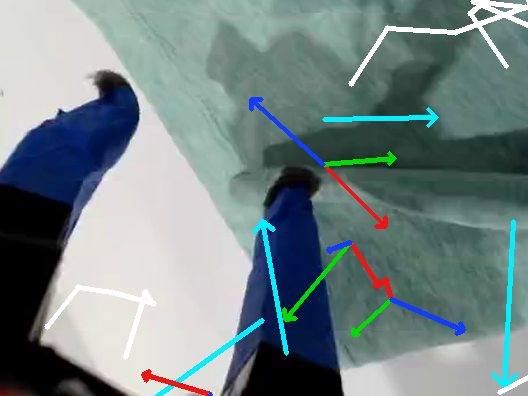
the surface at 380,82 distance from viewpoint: 15.9 cm
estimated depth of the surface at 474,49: 15.0 cm
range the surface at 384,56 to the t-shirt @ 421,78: 1.2 cm
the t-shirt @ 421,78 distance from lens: 15.3 cm
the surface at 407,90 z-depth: 15.5 cm
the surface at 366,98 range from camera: 16.1 cm
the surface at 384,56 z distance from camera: 15.8 cm
